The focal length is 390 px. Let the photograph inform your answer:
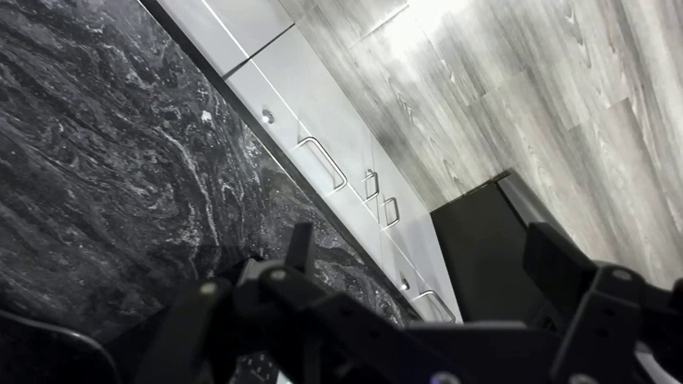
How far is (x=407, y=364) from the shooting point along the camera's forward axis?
73 millimetres

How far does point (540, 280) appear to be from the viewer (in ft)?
0.484

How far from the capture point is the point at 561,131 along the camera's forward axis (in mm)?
1393

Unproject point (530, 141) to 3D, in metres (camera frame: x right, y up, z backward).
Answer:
(0.666, 0.185, -1.406)

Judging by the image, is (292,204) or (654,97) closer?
(292,204)

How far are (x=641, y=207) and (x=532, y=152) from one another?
0.549m

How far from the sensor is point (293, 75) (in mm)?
839

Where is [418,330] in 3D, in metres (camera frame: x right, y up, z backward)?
(0.018, -0.033, -0.095)

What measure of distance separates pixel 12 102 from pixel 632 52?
1597 mm

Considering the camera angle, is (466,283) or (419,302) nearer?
(419,302)

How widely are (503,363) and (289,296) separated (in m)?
0.054

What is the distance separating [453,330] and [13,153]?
0.641 meters

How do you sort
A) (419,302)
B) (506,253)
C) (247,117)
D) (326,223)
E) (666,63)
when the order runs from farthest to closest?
1. (666,63)
2. (506,253)
3. (419,302)
4. (326,223)
5. (247,117)

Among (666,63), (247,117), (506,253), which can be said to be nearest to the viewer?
(247,117)

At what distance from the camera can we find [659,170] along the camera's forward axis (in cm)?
147.7

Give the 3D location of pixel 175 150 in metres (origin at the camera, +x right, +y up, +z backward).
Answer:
(-0.222, 0.056, -0.515)

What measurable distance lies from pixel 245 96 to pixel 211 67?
7.4 cm

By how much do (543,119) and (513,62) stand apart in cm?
24.0

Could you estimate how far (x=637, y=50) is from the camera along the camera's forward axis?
49.93 inches

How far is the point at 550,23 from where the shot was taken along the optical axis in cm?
122.7

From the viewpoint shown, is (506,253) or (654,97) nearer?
(506,253)

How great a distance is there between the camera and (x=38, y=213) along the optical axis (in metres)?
0.569

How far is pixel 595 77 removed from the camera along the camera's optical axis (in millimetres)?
1308
